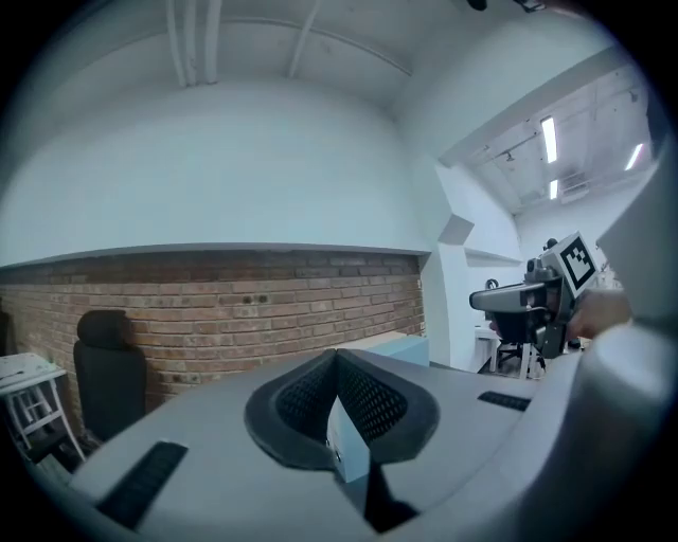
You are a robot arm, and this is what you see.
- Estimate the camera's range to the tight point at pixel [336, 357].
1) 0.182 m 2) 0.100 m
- 2) 0.100 m
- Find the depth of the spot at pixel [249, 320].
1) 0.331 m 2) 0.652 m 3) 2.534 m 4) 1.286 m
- 2) 0.652 m
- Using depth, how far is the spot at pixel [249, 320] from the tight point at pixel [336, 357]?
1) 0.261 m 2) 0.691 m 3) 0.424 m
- 2) 0.691 m
